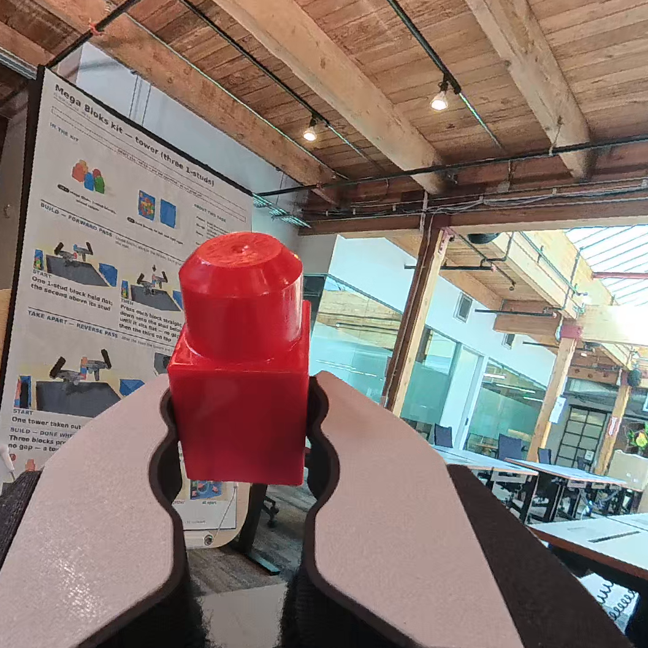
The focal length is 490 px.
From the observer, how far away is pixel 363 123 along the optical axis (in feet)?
14.258

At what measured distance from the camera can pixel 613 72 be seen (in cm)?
382.9

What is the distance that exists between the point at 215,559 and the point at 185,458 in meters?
2.753

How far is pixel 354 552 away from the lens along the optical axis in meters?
0.073

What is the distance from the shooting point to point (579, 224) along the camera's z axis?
464.8 cm

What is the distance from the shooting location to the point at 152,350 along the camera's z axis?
0.503m

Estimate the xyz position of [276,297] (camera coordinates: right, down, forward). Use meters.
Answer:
(-0.011, -0.004, 0.103)

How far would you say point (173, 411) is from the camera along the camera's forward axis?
110 mm

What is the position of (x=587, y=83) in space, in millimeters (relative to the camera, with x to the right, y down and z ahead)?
(1655, -1496, 3959)

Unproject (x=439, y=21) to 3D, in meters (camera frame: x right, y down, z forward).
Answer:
(0.645, -1.804, 3.649)

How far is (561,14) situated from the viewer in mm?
3441

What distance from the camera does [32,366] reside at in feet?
1.317

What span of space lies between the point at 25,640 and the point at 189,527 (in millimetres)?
495

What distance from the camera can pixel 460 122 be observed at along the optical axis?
4674 millimetres
